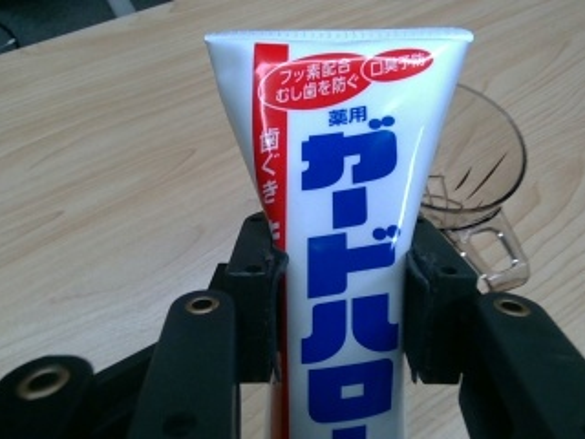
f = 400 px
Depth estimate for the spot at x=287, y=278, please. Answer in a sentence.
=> The spot at x=287, y=278 has a depth from the camera of 8.5 cm.
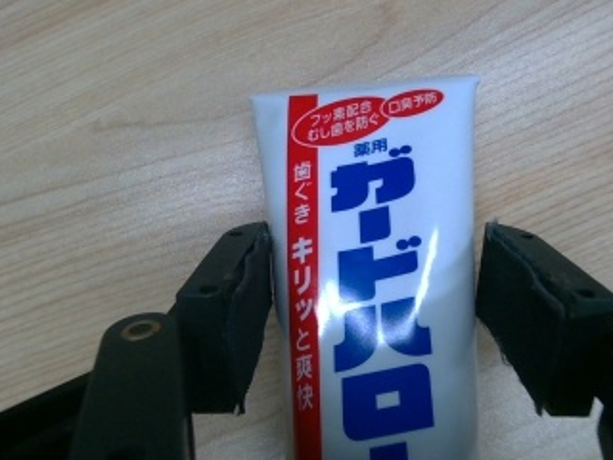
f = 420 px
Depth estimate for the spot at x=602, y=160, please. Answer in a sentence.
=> The spot at x=602, y=160 has a depth from the camera of 11.1 cm.
